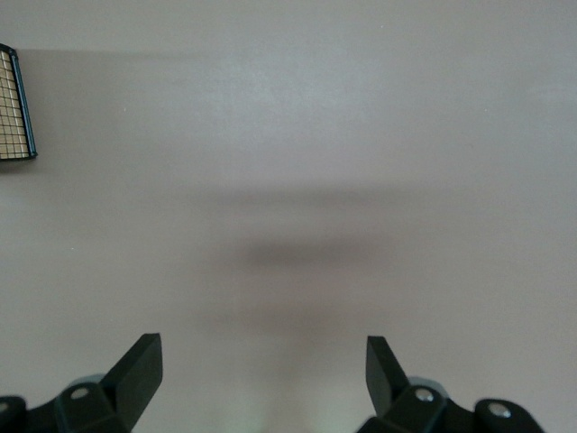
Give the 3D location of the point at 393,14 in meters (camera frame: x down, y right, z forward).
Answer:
(-0.291, 0.148, 0.497)

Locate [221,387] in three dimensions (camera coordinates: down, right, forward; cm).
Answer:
(31.1, -12.7, 63.5)

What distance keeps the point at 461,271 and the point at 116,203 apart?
0.579 metres

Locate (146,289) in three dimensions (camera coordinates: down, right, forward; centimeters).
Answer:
(12.1, -24.5, 59.0)

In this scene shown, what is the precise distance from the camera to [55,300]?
0.594 meters

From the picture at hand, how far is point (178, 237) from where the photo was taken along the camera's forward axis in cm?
57.0

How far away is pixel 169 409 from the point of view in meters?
0.646

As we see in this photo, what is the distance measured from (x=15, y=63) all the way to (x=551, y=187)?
2.749ft

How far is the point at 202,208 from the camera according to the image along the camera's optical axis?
22.01 inches

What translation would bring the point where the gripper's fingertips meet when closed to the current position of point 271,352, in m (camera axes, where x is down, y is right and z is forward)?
(0.179, -0.023, 0.456)

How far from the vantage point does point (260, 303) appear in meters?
0.597

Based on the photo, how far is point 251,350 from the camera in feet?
2.027

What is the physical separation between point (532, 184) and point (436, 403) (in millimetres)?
580

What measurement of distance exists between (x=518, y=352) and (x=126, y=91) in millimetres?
793

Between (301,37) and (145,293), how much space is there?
1.572 feet

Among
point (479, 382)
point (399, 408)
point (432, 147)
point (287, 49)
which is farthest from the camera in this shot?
point (479, 382)

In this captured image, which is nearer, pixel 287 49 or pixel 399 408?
pixel 399 408

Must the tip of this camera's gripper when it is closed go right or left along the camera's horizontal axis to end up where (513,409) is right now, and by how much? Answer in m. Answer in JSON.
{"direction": "right", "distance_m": 0.071}

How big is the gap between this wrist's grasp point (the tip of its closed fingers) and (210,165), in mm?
421

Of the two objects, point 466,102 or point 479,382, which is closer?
point 466,102

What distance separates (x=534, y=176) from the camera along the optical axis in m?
0.551

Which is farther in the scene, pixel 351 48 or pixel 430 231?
pixel 430 231

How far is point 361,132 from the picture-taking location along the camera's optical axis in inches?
21.02

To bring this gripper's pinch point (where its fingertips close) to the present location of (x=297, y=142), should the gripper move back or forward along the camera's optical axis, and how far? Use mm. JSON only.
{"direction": "forward", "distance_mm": 373}

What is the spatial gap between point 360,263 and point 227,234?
225 mm

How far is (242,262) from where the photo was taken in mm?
580

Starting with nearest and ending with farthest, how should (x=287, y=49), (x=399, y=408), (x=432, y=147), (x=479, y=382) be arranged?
(x=399, y=408), (x=287, y=49), (x=432, y=147), (x=479, y=382)
